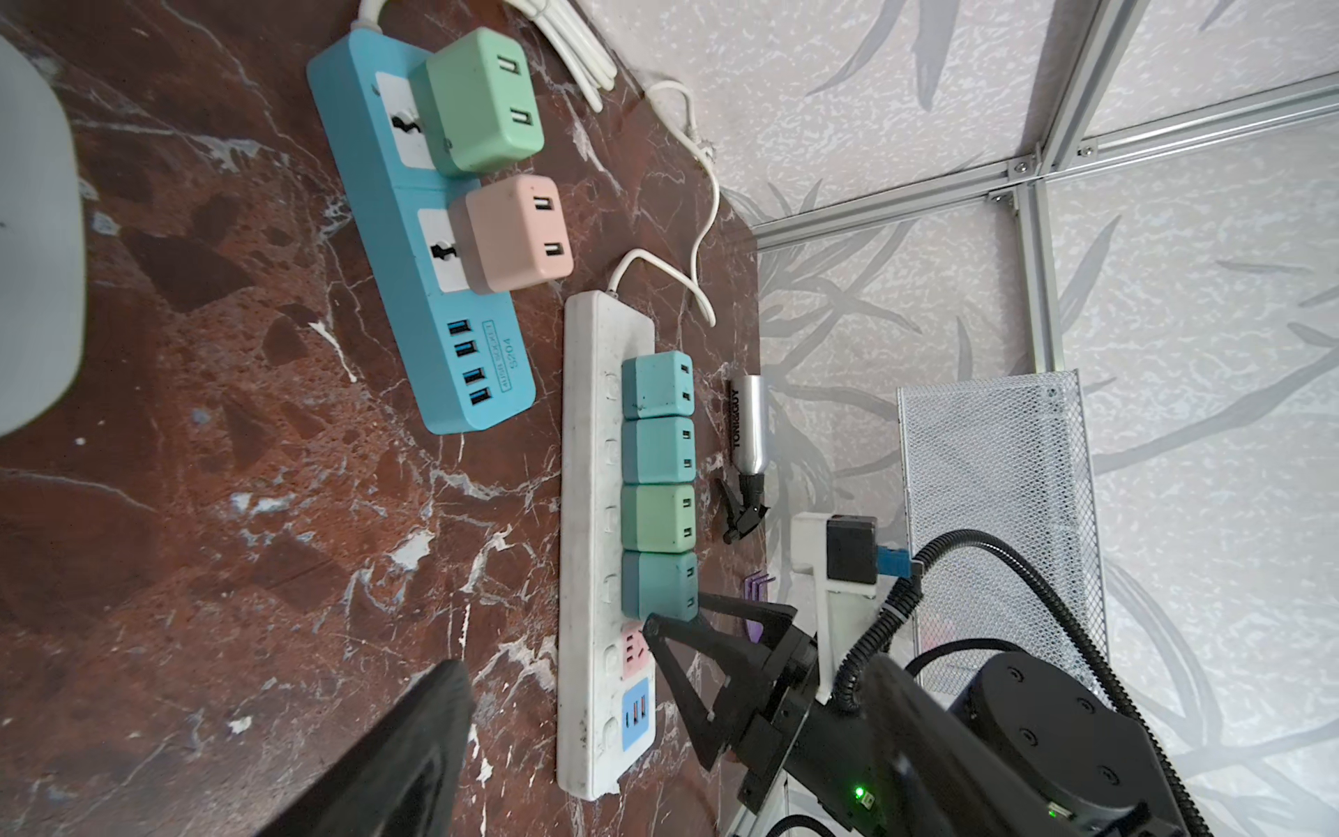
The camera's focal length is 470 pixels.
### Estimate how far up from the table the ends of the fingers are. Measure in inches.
6.7

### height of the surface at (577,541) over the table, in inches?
0.7

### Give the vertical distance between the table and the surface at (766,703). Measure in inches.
5.4

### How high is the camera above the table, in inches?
8.6

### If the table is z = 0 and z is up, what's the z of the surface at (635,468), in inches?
1.6

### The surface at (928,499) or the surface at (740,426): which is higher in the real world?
surface at (928,499)

